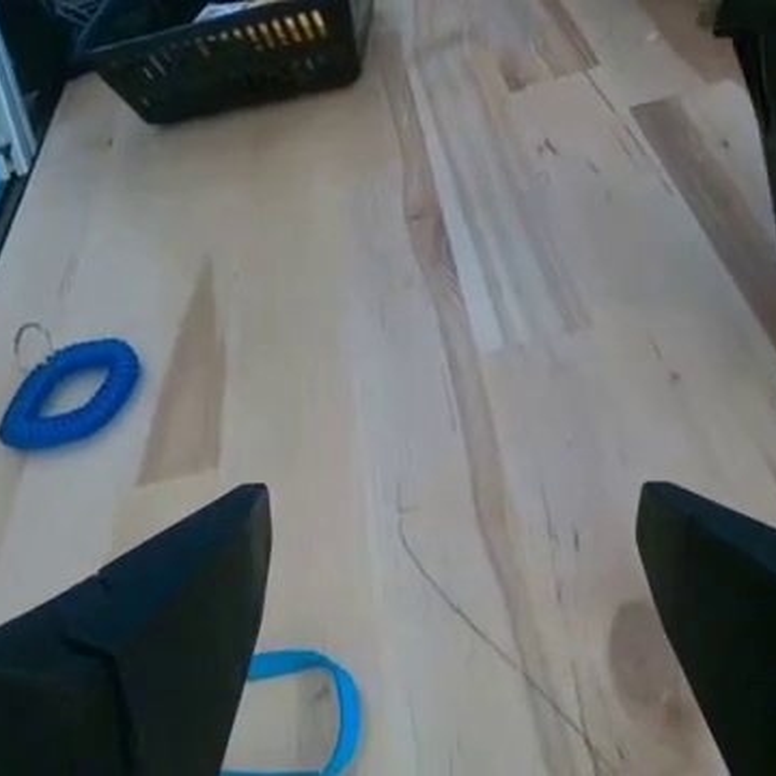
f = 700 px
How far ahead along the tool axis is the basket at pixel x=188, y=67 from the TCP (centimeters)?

30.1 centimeters.

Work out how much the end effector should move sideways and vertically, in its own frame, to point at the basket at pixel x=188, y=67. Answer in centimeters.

The gripper should go 12.3 centimeters left and 8.4 centimeters up.

